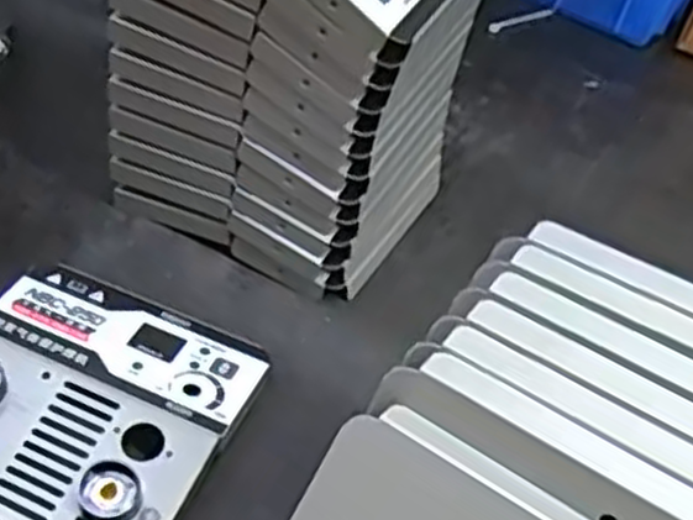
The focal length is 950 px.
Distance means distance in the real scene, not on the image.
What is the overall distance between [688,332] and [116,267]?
329mm

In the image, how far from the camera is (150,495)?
1.432ft

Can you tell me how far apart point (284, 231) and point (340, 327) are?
0.219ft

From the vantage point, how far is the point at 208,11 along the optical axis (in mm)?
516

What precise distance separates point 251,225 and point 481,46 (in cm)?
34.3

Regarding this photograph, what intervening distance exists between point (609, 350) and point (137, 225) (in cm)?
34.0

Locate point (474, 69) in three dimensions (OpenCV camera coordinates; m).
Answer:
(0.094, -0.147, 0.814)

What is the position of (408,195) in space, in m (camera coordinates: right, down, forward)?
(0.035, -0.039, 0.636)

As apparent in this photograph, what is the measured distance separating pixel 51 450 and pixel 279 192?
206 millimetres

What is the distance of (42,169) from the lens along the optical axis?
2.100 ft

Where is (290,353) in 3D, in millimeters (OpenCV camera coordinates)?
(-35, 56, 563)

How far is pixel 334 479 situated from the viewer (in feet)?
1.107

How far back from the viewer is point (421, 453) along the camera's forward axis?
1.075ft

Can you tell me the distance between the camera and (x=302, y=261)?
1.910ft

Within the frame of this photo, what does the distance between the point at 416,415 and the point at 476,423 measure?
0.065 feet

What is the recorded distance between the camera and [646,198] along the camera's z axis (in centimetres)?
72.1

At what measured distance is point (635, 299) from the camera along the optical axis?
39.0 centimetres

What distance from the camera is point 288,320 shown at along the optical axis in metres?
0.580
